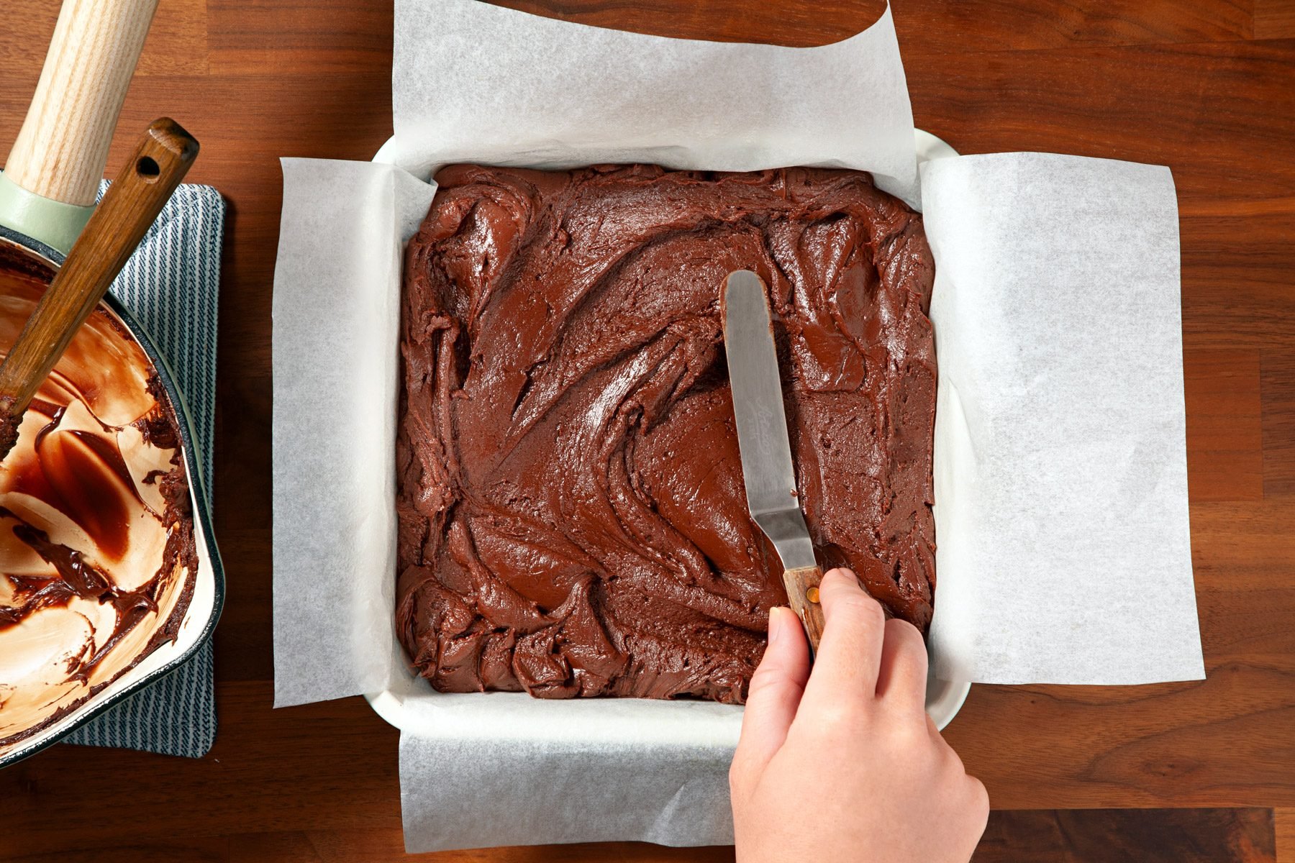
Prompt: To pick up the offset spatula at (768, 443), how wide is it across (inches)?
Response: ~0.7 in

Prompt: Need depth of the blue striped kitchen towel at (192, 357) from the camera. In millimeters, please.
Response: ~386 mm

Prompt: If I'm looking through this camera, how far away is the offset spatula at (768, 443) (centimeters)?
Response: ~37.2 cm

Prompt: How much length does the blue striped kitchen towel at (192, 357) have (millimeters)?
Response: ~219 mm

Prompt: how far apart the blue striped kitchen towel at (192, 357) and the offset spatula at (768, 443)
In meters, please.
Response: ~0.223 m

